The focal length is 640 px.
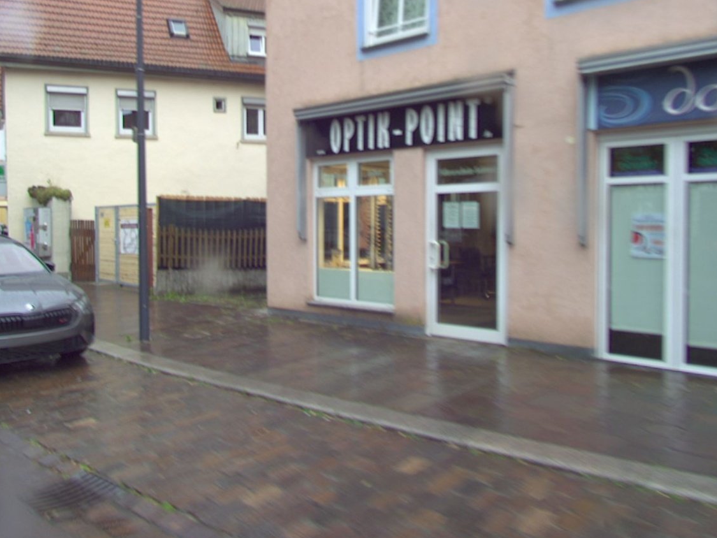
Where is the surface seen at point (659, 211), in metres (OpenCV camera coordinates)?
(2.90, -0.55, 6.64)

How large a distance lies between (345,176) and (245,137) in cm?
860

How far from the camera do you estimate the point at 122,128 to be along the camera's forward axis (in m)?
16.9

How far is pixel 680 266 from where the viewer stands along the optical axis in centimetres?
655

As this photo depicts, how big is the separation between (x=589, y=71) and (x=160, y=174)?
43.9 ft

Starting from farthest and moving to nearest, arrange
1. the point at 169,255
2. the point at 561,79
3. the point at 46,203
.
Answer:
the point at 46,203 → the point at 169,255 → the point at 561,79

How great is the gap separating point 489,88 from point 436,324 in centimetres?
280

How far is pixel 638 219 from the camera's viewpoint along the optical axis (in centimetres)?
677

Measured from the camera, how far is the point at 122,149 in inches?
666

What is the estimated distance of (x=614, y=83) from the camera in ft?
21.7

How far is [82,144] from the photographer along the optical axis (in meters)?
16.4

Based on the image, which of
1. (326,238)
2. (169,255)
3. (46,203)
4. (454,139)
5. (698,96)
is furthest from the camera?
(46,203)

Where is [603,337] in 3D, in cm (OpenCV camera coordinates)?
(247, 67, 695)

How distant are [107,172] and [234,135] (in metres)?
3.84

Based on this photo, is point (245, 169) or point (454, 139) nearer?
point (454, 139)

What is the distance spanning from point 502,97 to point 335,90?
248 centimetres

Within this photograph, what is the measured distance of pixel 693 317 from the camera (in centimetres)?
656

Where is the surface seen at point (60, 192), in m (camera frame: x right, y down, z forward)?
(-7.54, -1.86, 15.21)

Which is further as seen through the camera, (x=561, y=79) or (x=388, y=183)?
(x=388, y=183)

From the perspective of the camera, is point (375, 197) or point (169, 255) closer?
point (375, 197)

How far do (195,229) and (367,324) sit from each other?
223 inches

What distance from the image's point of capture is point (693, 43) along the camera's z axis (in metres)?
6.04

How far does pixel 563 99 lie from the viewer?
22.8ft
